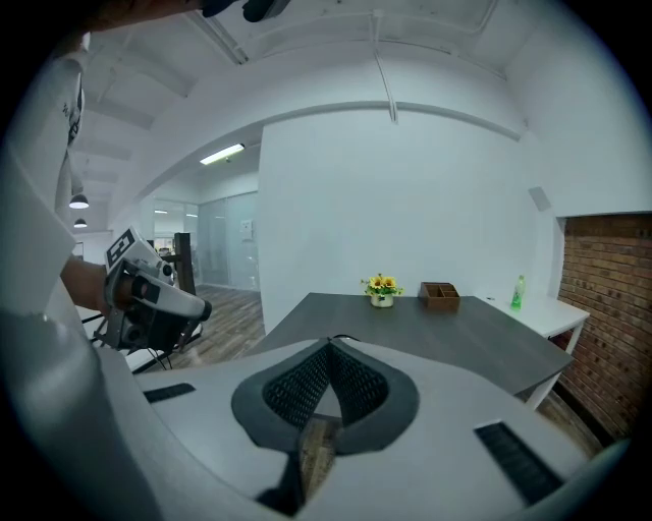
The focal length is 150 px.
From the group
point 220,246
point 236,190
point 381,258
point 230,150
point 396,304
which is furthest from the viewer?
point 220,246

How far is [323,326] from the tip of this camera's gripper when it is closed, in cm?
57.6

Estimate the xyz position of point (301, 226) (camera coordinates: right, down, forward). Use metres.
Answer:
(-0.189, -0.236, 1.029)

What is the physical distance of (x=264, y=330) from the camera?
72.12 inches

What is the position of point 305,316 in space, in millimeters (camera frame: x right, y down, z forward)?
(-114, 272, 719)

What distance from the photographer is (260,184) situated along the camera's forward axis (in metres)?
1.05

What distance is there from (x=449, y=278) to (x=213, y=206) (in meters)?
4.72

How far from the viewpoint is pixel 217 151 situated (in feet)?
4.09

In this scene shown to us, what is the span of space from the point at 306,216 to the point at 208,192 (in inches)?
154.39

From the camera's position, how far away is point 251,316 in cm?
215.2

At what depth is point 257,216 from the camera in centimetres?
109.0

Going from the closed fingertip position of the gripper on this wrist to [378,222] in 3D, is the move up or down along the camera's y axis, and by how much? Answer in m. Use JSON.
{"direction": "up", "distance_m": 0.295}

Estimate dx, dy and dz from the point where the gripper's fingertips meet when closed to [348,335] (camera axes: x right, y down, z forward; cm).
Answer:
(8.6, 23.9, 46.2)

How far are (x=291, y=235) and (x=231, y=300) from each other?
2541 millimetres

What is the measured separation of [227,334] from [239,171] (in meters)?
3.26

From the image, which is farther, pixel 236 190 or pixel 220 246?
pixel 220 246

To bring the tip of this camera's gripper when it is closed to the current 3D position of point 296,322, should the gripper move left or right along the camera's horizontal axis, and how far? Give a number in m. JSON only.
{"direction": "left", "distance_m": 0.137}

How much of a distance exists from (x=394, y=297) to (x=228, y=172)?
4119 millimetres

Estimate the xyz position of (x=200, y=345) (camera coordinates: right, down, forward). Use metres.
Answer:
(-1.483, 0.977, 1.342)

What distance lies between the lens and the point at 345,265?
3.279 feet

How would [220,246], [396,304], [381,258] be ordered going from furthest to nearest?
1. [220,246]
2. [381,258]
3. [396,304]

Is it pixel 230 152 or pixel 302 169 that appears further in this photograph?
pixel 230 152

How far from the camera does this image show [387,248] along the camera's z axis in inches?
36.70

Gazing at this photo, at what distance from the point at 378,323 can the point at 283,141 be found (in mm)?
1352

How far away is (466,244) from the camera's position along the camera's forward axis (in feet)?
2.69

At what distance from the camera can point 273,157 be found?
1.01 metres

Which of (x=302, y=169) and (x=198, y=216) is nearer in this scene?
(x=302, y=169)
